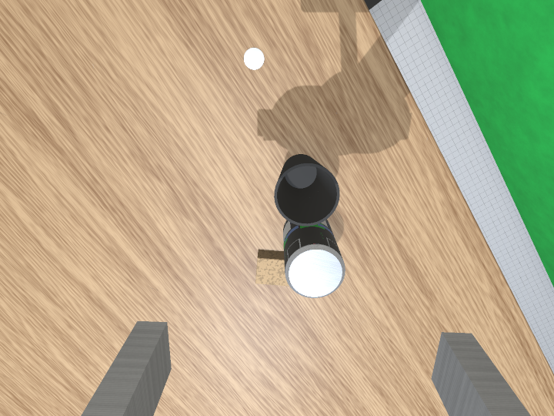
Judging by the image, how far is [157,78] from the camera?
449 mm

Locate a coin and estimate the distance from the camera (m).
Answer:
(254,58), 0.440 m

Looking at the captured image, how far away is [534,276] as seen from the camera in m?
1.362

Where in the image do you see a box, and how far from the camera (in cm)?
[271,268], 50.1 cm

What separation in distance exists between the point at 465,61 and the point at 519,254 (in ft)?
2.438

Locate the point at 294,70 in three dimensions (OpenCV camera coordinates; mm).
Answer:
(21, -167, 446)

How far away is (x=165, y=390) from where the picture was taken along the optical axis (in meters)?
0.605

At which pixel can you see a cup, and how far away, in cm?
(305, 191), 47.7 cm

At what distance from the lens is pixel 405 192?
496 mm

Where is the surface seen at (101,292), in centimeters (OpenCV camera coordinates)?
(-25.9, 12.5, 54.4)

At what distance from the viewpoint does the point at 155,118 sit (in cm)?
46.4

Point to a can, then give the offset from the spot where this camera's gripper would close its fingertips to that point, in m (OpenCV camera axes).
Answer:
[312,260], offset (0.029, 0.001, 0.252)

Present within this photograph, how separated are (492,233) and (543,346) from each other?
569 millimetres

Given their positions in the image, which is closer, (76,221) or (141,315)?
(76,221)

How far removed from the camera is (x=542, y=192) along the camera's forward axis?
1.047m

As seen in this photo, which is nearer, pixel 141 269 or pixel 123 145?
pixel 123 145

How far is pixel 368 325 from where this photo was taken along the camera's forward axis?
56.5 centimetres

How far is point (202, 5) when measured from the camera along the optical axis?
0.423 m

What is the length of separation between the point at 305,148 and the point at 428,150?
0.160 metres

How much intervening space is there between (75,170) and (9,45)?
0.160 m

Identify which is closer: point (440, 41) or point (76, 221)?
point (76, 221)
